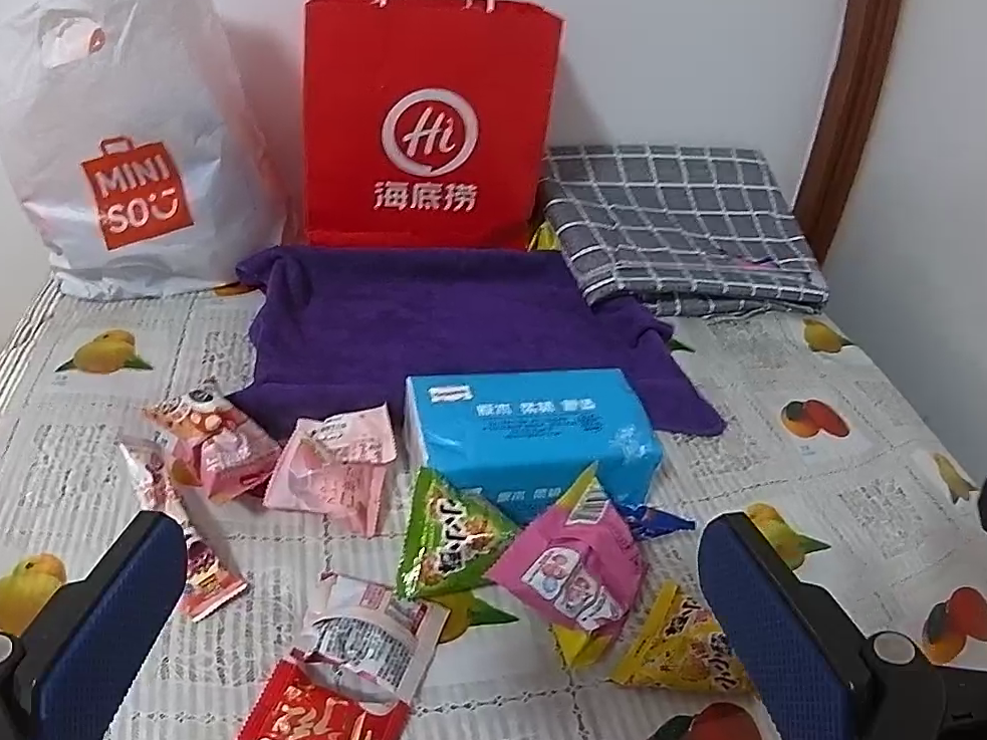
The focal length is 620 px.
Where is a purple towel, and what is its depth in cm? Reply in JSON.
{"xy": [345, 325], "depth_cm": 54.4}
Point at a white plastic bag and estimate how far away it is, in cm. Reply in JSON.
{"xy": [129, 140], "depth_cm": 45.2}
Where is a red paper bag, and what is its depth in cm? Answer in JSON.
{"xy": [424, 94], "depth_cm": 51.4}
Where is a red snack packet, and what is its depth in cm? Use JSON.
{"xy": [229, 452], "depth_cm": 36.3}
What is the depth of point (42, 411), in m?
0.412
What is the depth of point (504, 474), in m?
0.358
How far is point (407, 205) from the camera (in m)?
0.584
